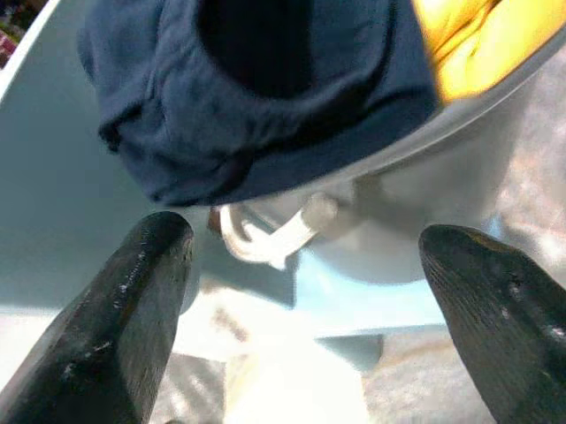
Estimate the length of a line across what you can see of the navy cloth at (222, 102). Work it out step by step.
Real size ≈ 15.2 cm
Opposite edges: (99, 102), (437, 102)
Size in the image = 437 - 99 = 338 px
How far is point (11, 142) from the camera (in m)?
0.25
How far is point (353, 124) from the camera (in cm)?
14.7
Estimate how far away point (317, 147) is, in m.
0.16
